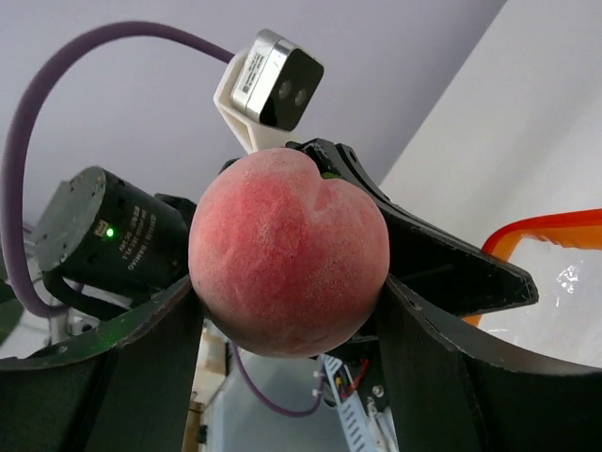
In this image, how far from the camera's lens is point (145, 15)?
1.860 ft

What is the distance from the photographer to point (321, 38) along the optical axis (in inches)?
24.42

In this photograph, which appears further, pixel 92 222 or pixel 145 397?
pixel 92 222

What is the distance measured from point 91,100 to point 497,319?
0.67 metres

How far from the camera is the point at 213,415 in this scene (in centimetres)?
87.4

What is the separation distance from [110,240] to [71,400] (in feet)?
0.41

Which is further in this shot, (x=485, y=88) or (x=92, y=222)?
(x=485, y=88)

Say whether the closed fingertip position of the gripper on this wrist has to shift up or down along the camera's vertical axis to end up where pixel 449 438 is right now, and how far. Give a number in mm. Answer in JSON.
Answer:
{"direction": "down", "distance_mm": 23}

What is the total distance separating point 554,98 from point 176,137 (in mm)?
564

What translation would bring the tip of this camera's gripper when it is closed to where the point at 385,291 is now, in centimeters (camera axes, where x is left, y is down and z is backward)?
(-3.3, 0.1, 2.3)

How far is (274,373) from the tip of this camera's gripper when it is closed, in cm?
61.8

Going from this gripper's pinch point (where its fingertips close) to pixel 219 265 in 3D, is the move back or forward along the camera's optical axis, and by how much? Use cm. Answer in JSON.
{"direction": "back", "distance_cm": 4.3}

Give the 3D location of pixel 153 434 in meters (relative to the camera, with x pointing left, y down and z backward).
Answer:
(0.035, 0.049, -0.086)

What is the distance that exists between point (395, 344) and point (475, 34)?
0.72 meters

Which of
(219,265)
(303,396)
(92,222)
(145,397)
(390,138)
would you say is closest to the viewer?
(145,397)

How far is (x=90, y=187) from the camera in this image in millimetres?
170

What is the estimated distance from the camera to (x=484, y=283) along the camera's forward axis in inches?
6.37

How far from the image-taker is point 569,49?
0.42m

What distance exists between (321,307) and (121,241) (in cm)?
10.9

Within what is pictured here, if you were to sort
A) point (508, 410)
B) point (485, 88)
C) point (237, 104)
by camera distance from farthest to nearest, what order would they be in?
point (485, 88) → point (237, 104) → point (508, 410)

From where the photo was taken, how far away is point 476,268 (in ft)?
0.53

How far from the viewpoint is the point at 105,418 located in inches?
2.53

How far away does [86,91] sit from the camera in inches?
23.71

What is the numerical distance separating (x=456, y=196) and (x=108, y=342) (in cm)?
47.9

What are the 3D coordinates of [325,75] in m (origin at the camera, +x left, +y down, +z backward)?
(-0.044, -0.270, -0.648)

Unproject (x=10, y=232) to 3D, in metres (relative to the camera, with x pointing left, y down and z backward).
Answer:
(0.134, 0.001, -0.168)

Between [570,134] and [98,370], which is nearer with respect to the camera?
[98,370]
